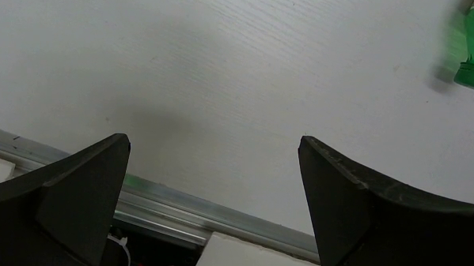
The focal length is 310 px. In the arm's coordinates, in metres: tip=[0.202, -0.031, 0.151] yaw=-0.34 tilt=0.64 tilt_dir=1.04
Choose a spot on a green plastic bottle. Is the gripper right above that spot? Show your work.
Green plastic bottle: at (469, 76)
Going straight down, the gripper lands at: (197, 86)
Gap right in the image ≈ 0.240 m
Gap up in the image ≈ 0.012 m
Image right, in the arm's axes = (cos(yaw), sin(yaw)) = (cos(-0.34), sin(-0.34)) = (0.943, -0.333)
Image up, in the arm's axes = (-sin(yaw), cos(yaw)) = (0.333, 0.943)
Move = gap right × image right + gap up × image up = 0.240 × (0.943, -0.333) + 0.012 × (0.333, 0.943) = (0.230, -0.069) m
Goal = tip + move = (0.202, -0.031) + (0.230, -0.069) = (0.432, -0.100) m
Length of the move = √(0.230² + (-0.069)²) = 0.240 m
Lined up (within 0.02 m)? 0.240 ≥ 0.02, so no
